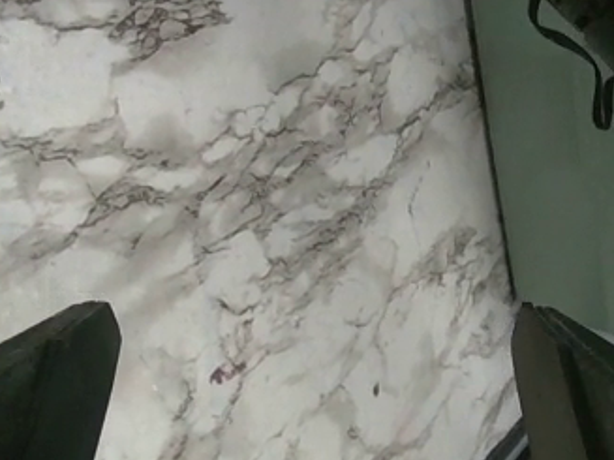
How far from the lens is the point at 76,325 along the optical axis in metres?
0.130

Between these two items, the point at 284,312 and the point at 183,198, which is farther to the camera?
the point at 284,312

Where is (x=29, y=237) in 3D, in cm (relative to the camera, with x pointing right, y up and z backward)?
(-10.2, -0.3, -27.7)

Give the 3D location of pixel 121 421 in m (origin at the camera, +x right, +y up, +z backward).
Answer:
(-0.079, -0.081, -0.317)

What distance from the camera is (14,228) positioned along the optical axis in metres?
0.272

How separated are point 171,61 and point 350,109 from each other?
5.40 inches

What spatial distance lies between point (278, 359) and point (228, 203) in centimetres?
9.5

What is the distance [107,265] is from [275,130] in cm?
11.9

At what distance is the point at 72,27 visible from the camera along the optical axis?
283 millimetres

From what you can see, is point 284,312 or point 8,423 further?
point 284,312

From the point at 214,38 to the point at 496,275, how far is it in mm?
372

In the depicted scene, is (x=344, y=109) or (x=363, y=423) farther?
(x=363, y=423)

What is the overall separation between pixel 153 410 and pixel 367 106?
21.9cm

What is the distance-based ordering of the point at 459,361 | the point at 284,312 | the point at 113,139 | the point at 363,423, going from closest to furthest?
the point at 113,139 → the point at 284,312 → the point at 363,423 → the point at 459,361

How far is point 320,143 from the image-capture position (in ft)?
1.353

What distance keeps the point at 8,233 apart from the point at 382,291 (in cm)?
26.3

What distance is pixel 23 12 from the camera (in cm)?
26.7

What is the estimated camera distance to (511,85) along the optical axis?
1.773 ft

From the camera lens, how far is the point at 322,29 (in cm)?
40.3

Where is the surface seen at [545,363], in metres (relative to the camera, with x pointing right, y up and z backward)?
(0.042, -0.023, -0.127)

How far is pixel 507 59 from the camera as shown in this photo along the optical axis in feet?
1.744

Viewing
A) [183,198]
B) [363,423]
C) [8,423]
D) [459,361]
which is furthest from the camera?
[459,361]

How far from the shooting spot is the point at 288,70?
1.262 feet
